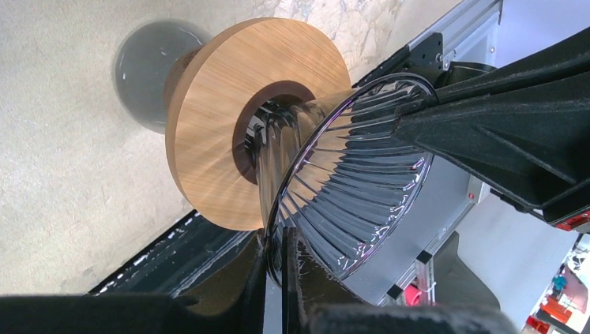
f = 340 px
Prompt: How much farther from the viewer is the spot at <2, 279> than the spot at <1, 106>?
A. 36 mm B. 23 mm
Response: A.

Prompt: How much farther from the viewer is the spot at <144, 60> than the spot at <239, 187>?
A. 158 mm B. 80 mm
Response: B.

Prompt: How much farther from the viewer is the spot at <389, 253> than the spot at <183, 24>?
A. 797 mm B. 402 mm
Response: B.

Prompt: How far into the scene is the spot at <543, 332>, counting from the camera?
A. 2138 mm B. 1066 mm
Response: A.

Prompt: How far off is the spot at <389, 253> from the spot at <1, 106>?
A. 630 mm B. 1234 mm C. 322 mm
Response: A.

